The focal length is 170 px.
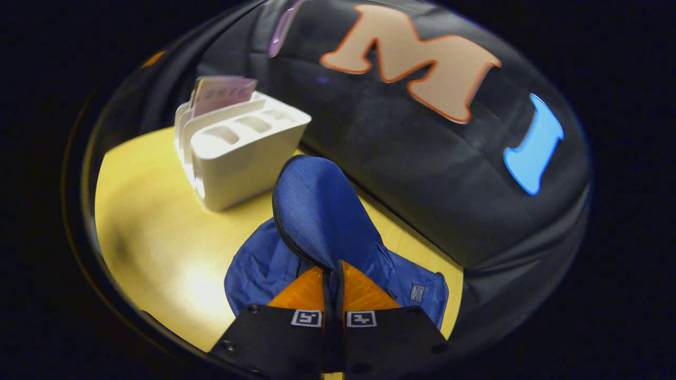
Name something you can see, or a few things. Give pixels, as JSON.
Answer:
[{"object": "bookshelf", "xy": [237, 159]}]

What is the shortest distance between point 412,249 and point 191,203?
0.60 metres

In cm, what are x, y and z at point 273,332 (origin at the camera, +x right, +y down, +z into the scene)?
(-2.5, 6.2, 5.2)

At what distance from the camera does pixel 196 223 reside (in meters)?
0.28

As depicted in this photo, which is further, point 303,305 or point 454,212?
point 454,212

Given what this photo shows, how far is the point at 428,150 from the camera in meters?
0.39

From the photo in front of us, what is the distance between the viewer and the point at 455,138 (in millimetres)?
325

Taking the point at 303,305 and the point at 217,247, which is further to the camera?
the point at 217,247

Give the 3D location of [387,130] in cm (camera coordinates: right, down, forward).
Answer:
(15.3, -23.9, 41.8)

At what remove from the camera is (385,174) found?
496mm

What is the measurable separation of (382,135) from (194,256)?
0.56 metres

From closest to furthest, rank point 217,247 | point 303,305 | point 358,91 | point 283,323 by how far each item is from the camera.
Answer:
point 283,323 → point 303,305 → point 217,247 → point 358,91

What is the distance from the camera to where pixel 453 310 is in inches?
12.23

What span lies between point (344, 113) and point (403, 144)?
0.20m

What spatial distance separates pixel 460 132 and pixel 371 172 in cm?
30.3

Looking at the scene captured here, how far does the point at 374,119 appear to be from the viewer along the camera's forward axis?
16.50 inches

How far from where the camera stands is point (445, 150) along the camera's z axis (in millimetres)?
359

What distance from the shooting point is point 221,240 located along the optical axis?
281mm
